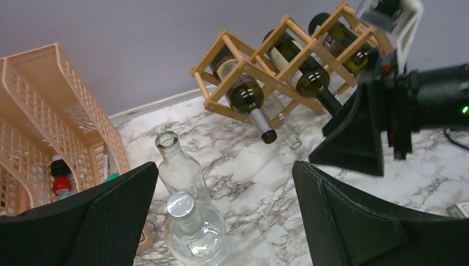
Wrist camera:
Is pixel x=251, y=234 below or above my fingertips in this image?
Below
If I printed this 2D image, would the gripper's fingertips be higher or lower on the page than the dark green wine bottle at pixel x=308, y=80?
Lower
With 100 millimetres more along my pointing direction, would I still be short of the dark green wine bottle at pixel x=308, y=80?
Yes
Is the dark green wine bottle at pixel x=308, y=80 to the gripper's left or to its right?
Right
